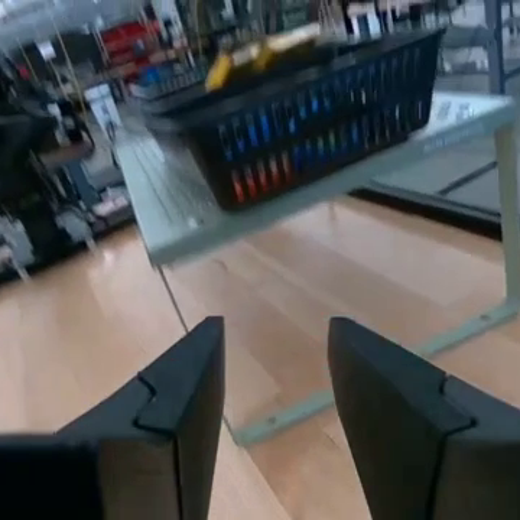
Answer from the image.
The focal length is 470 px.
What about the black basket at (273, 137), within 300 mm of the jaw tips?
yes

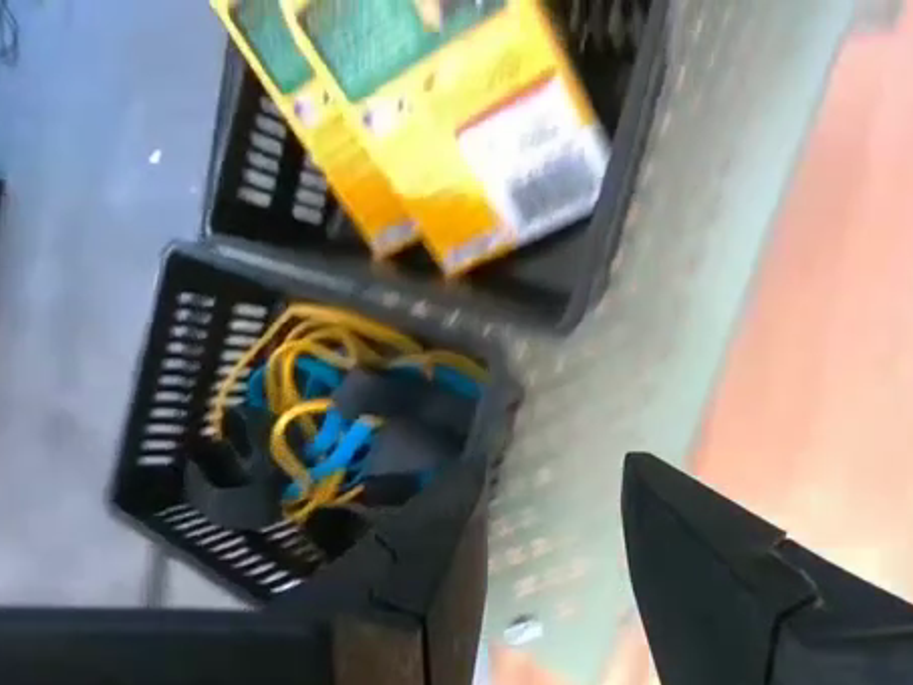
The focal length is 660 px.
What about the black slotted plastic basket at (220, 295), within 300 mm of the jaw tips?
yes

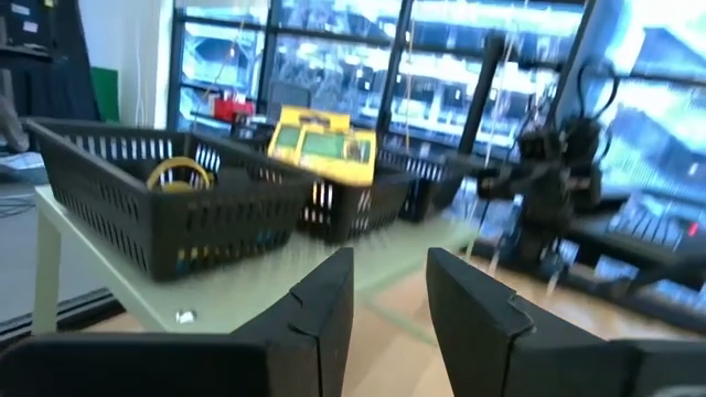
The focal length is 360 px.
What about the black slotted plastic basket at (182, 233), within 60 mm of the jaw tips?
no

